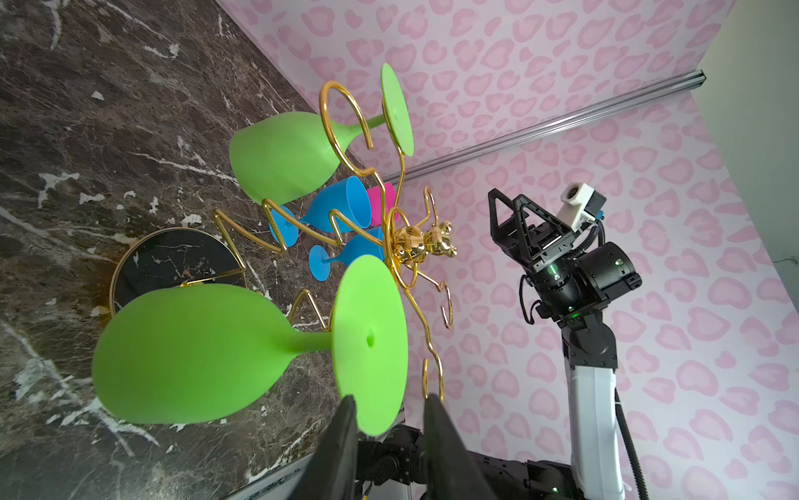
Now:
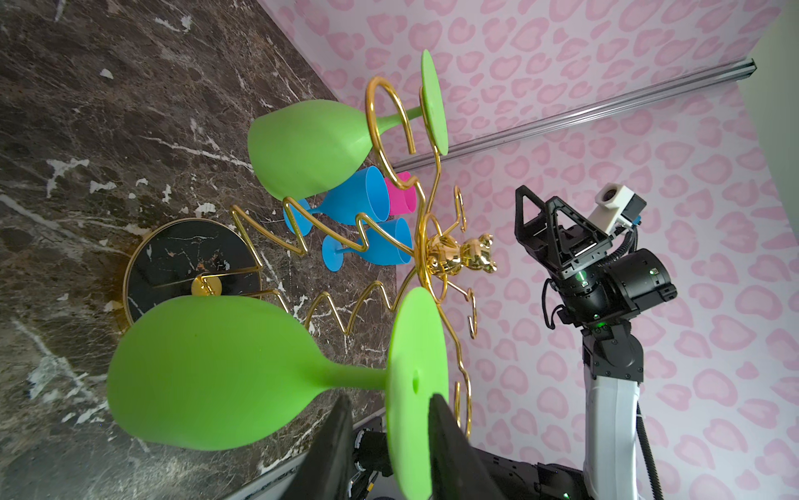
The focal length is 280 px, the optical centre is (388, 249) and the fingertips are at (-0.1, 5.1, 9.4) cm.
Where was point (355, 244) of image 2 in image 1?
[328, 239]
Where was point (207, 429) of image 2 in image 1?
[189, 400]
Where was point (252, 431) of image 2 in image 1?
[231, 401]
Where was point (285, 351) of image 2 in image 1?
[256, 325]
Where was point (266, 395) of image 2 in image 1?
[239, 365]
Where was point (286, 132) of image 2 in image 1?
[264, 141]
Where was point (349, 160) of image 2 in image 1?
[323, 165]
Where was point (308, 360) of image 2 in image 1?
[278, 331]
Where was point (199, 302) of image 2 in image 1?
[180, 289]
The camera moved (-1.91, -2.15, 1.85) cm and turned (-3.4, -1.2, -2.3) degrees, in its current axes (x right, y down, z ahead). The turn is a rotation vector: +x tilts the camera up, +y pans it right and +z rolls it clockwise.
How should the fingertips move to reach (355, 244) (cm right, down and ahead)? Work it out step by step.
Match in image 1: (328, 239)
Lens distortion: small
Without the rotation = (328, 239) rotated by (3.4, 1.2, 2.3) degrees = (335, 220)
Disparity in y = 220 − 244 = -24 px
Pixels from centre = 220 − 249 = -29 px
Depth = (focal length × move down − pixels from centre × move ahead) / disparity = (280 × (-2.15) − (-29) × 1.85) / (-24) = (-602 − (-53.65)) / (-24) = -548.35 / (-24) = 22.8 cm
Right of the camera = (x − centre x) × depth / focal length = (355 − 388) × 22.8 / 280 = -2.7 cm
Down from the camera = (y − centre y) × depth / focal length = (244 − 249) × 22.8 / 280 = -0.4 cm
Offset = (right, down, depth) − fingertips = (-2.7, -0.4, 22.8) − (-0.1, 5.1, 9.4) = (-2.6, -5.5, 13.4) cm
Would the fingertips close on that exact spot? no
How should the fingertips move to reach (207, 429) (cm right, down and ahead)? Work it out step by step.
Match in image 1: (189, 400)
Lens distortion: small
Without the rotation = (189, 400) rotated by (3.4, 1.2, 2.3) degrees = (198, 370)
Disparity in y = 370 − 429 = -59 px
Pixels from centre = 370 − 249 = 121 px
Depth = (focal length × move down − pixels from centre × move ahead) / disparity = (280 × (-2.15) − 121 × 1.85) / (-59) = (-602 − 223.85) / (-59) = -825.85 / (-59) = 14.0 cm
Right of the camera ≈ -9.1 cm
Down from the camera ≈ 8.4 cm
Offset = (right, down, depth) − fingertips = (-9.1, 8.4, 14.0) − (-0.1, 5.1, 9.4) = (-9.0, 3.3, 4.6) cm
Would the fingertips close on that exact spot? no
